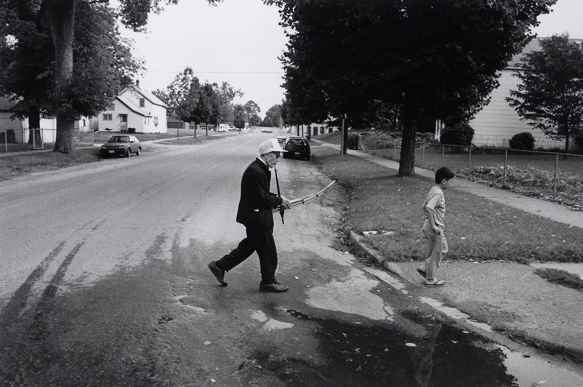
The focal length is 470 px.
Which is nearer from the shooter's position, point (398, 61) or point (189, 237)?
point (189, 237)

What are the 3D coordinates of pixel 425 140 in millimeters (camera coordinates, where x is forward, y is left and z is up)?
(37156, -10609, 4185)

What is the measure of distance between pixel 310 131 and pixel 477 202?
6515 centimetres

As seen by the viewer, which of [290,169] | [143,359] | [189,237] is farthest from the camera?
[290,169]

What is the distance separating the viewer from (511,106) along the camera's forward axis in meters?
27.6

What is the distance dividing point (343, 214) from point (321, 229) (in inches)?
75.5

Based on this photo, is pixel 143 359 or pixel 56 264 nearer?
pixel 143 359

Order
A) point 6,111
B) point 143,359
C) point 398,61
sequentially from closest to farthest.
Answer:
point 143,359 < point 398,61 < point 6,111

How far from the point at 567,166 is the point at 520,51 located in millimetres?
3992

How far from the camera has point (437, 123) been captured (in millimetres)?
36031

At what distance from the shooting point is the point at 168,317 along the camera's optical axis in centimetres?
482

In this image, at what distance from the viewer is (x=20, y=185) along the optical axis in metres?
14.8

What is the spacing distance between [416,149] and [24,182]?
23088 millimetres

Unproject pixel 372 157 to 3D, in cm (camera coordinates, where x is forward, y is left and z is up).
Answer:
(2938, -510, 224)

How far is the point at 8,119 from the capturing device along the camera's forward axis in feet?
136

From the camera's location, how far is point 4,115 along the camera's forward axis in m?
41.4

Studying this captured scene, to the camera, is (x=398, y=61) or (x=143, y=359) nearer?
(x=143, y=359)

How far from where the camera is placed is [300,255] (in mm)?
7582

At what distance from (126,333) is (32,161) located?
1994 cm

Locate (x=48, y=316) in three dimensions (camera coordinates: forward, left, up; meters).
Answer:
(4.75, 2.47, -1.25)

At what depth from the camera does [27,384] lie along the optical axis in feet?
11.4

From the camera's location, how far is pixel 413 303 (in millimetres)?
5645

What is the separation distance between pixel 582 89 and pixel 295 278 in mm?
24586
